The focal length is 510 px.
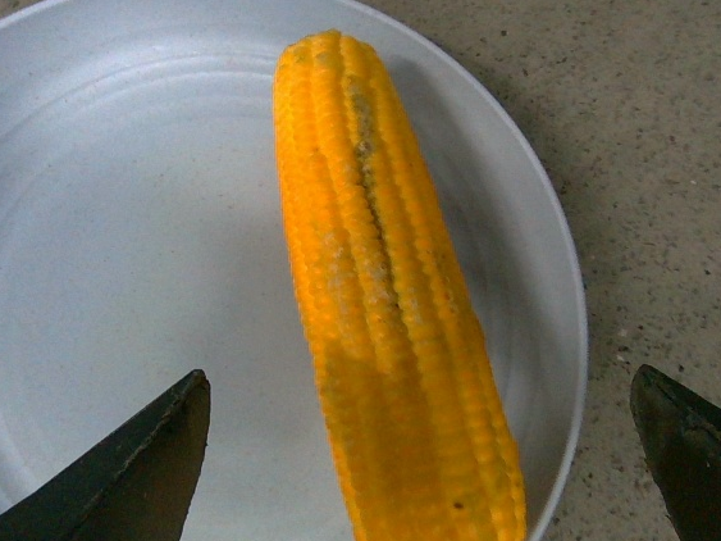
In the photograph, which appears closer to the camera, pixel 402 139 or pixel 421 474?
pixel 421 474

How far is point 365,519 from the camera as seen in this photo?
4.83 inches

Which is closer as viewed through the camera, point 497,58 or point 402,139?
point 402,139

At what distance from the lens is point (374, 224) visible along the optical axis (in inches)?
5.22

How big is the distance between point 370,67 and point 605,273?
116mm

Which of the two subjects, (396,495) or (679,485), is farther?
(396,495)

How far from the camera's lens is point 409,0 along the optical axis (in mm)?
209

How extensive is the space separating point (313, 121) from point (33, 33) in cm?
9.6

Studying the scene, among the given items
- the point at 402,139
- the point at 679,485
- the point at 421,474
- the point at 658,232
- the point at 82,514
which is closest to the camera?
the point at 82,514

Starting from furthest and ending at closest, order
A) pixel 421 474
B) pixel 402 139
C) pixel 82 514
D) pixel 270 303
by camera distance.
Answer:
1. pixel 270 303
2. pixel 402 139
3. pixel 421 474
4. pixel 82 514

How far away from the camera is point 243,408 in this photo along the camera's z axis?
16.2 cm

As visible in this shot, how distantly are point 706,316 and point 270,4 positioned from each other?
19.6cm

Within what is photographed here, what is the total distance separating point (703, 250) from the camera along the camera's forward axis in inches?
7.76

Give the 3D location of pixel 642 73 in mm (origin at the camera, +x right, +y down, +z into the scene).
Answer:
(122, -85, 214)

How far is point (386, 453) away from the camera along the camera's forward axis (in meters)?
0.12

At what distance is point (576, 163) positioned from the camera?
0.20 meters

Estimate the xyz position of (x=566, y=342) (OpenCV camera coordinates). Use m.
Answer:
(0.062, 0.022, 0.151)

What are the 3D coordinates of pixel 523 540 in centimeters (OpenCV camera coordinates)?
(4.0, 6.6, 12.3)

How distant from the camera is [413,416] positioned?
0.402 feet

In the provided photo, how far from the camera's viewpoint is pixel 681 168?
0.20 m

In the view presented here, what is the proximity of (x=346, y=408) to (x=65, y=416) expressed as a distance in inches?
3.62

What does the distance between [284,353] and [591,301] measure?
4.45 inches
